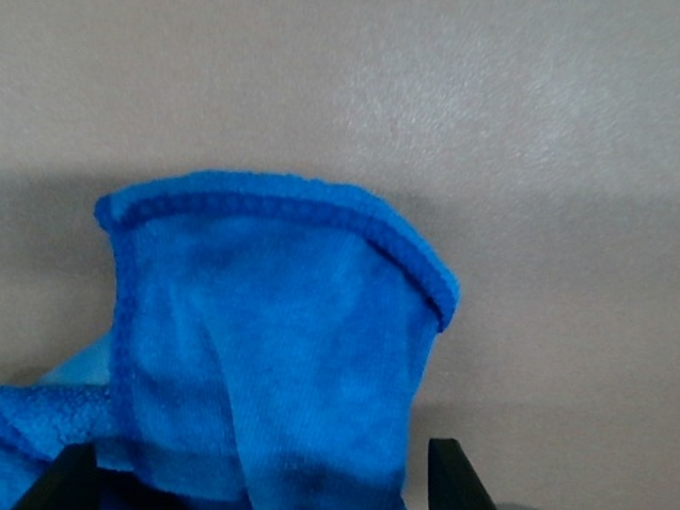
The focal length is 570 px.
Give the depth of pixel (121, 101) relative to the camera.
approx. 0.154m
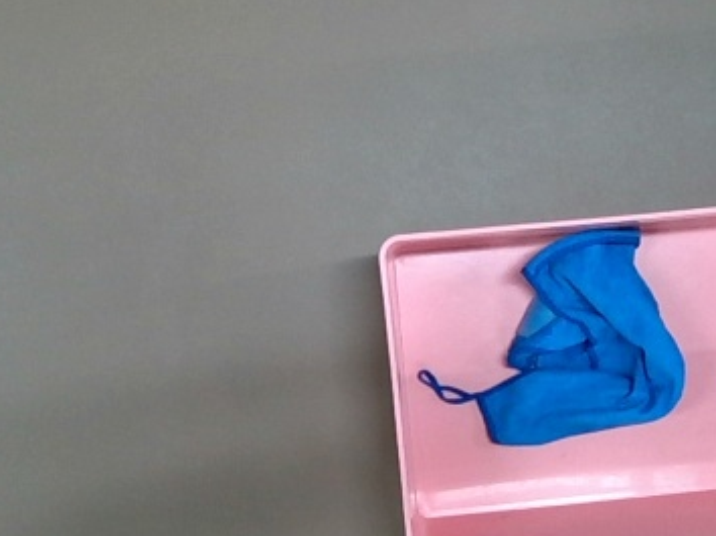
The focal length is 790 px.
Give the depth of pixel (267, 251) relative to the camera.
approx. 0.627m
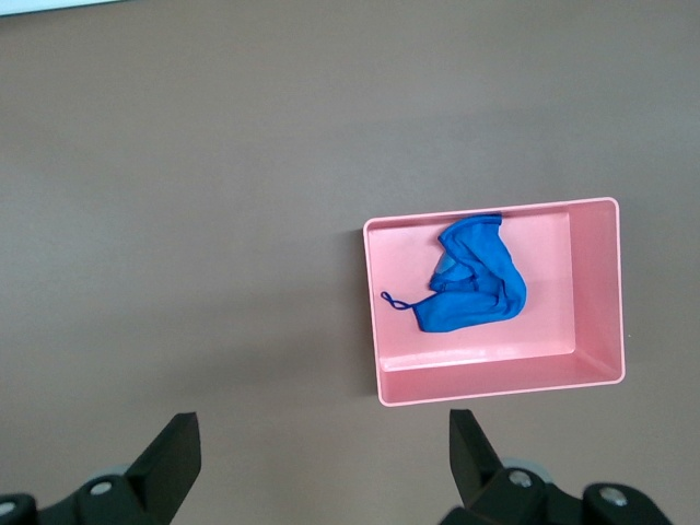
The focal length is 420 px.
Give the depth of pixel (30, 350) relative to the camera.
approx. 0.632m
